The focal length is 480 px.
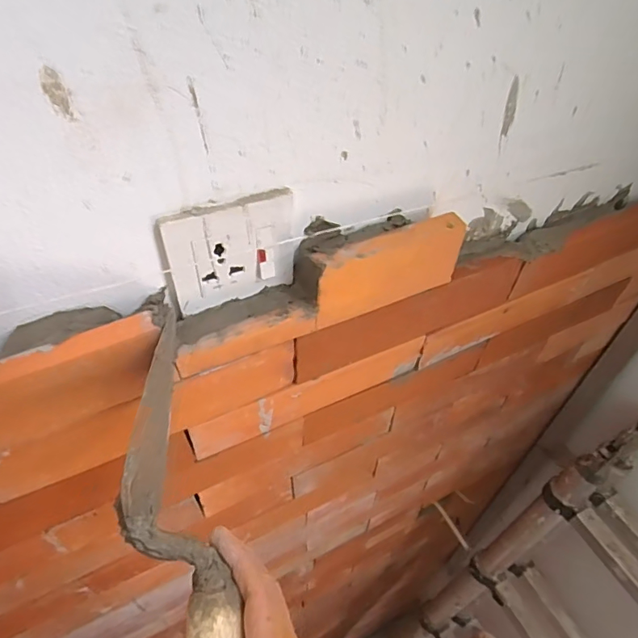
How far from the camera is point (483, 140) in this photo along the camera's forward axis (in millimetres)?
358

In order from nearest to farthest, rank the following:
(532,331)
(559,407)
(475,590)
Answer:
(532,331) < (559,407) < (475,590)

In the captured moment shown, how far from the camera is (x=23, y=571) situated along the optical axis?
42.2cm

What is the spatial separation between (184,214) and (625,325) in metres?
0.689

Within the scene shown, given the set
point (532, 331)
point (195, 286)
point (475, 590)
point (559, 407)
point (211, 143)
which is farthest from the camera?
point (475, 590)

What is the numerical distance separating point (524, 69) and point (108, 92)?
0.267 m

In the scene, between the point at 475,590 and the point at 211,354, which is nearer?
the point at 211,354

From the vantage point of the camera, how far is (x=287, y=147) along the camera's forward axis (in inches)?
11.37

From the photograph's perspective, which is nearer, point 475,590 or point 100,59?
point 100,59

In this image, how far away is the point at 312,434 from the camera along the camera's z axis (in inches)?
19.90

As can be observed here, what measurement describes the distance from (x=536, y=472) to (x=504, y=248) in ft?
2.449

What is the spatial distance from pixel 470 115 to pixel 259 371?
0.795 ft

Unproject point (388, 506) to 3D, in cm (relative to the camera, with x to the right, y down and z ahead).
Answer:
(12.2, 32.8, 83.6)

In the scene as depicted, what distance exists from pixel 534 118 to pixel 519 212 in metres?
0.098

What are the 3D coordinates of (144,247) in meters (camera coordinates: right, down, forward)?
(-0.107, -0.044, 0.293)

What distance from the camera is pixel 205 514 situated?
1.671 feet

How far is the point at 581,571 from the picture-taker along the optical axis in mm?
1133

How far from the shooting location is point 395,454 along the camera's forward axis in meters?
0.661

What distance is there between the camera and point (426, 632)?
1.210m

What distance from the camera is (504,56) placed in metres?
0.313

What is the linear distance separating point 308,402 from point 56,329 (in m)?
0.225

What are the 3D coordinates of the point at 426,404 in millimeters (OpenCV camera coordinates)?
(133, 105, 591)
